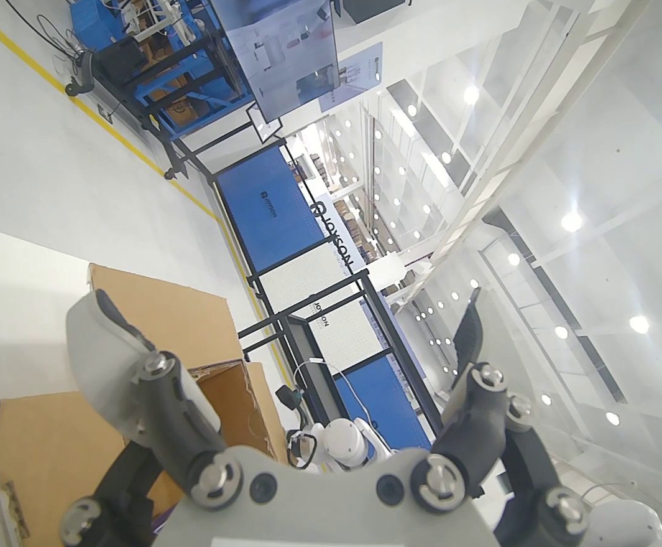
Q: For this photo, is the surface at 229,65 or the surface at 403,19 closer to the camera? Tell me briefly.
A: The surface at 229,65 is the nearer one.
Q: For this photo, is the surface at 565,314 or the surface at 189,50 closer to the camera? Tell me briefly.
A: The surface at 189,50 is the nearer one.
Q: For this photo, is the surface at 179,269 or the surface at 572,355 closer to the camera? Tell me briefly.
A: The surface at 179,269 is the nearer one.
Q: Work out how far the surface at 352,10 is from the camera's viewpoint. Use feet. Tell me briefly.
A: About 10.2 feet from the camera.
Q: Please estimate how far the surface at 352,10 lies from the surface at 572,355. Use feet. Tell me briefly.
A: Roughly 20.2 feet in a straight line.
